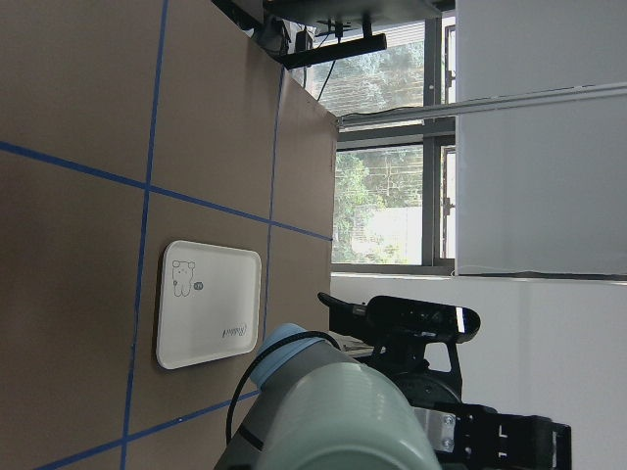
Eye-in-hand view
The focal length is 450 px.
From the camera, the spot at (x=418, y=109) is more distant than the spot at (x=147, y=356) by 0.6 m.
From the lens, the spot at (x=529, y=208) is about 2.2 m away.
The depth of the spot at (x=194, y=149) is 0.8 m.
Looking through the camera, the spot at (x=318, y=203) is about 1.4 m away.
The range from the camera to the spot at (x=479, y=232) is 2.3 m.
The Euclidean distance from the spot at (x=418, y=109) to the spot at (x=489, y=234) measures 1.1 m.
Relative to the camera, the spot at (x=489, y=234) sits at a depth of 2.3 m.
